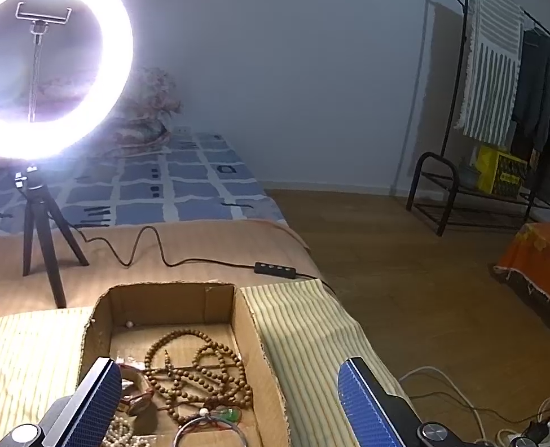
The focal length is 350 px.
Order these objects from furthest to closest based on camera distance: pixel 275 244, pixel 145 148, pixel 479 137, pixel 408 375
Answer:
pixel 479 137 → pixel 145 148 → pixel 408 375 → pixel 275 244

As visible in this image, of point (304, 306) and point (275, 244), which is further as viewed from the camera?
point (275, 244)

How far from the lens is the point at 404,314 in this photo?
3.491 feet

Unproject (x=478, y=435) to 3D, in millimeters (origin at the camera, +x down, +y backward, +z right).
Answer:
(490, -632, 527)

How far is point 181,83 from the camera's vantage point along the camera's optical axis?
1.542 meters

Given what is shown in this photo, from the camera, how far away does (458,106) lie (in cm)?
179.4

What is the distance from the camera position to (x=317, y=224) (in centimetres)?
159.6

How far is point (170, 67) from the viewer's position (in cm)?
148.9

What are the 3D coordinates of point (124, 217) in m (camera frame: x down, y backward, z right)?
(-0.019, -0.712, -0.327)

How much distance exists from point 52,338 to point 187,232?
34.7 centimetres

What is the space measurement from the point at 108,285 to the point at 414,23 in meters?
2.093

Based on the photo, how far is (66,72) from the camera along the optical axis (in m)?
0.350

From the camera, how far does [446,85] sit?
192.0cm

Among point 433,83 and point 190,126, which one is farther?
point 433,83

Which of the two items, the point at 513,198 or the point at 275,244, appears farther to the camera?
the point at 513,198

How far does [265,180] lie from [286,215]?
13.60 inches

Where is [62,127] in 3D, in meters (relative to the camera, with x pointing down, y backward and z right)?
(-0.133, -0.376, -0.265)

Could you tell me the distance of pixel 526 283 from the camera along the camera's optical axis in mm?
1244

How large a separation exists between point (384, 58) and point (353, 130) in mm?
474

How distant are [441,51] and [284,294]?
2059 millimetres

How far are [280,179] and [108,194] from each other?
47.25 inches

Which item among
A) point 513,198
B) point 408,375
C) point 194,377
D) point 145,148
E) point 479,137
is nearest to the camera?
point 194,377

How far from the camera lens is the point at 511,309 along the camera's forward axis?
116.6 cm
